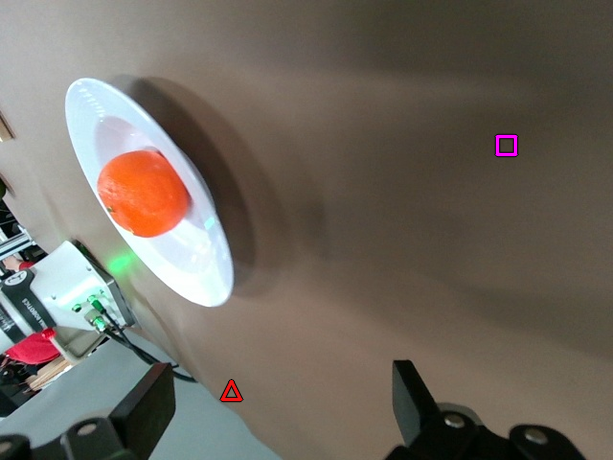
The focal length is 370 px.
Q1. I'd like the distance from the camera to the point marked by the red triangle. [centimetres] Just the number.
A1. 61

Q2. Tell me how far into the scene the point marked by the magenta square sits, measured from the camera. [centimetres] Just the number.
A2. 15

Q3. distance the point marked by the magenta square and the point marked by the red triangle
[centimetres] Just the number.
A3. 58

